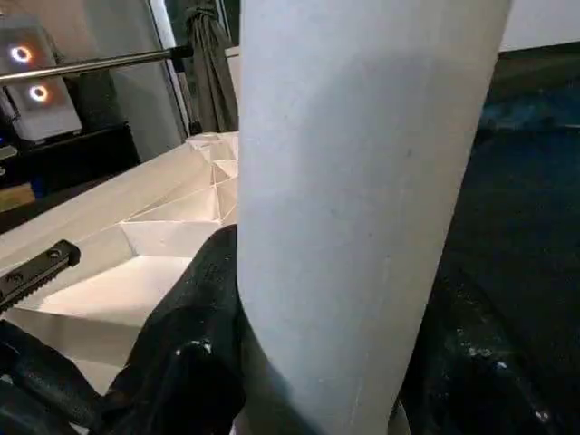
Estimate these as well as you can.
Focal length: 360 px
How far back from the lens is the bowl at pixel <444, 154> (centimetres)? not in frame
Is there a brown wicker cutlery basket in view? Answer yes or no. no
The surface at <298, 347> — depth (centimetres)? 6.8 centimeters
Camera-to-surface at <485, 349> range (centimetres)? 6.1 centimeters
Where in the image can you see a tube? <362, 180>
